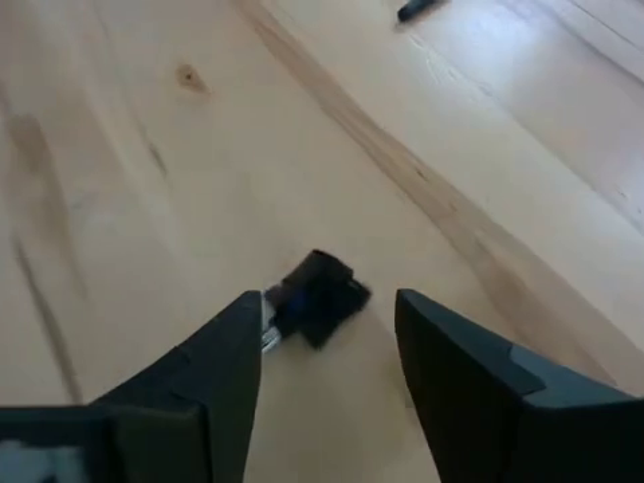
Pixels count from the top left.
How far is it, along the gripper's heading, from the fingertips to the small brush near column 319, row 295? Close to 0.7 inches.
